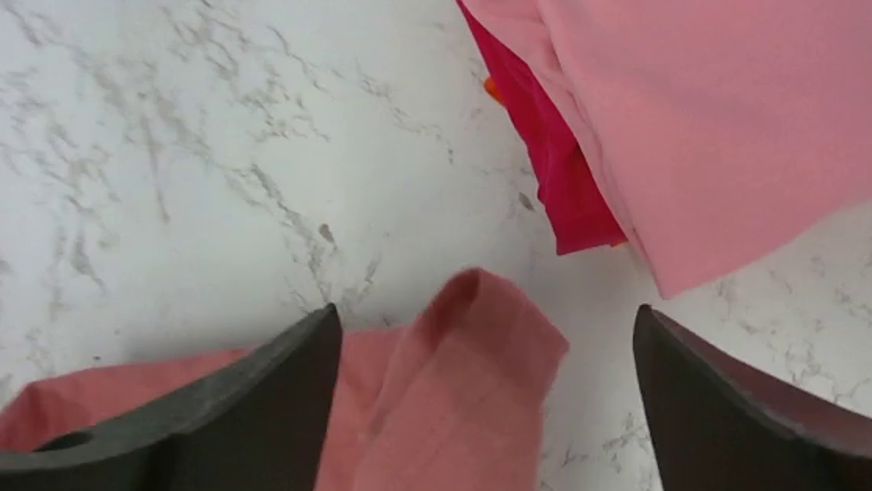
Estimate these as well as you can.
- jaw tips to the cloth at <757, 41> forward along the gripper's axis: 15.8 cm
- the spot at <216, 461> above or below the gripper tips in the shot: Below
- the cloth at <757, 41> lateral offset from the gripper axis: Right: 12.0 cm
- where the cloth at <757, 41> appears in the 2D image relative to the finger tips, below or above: Above
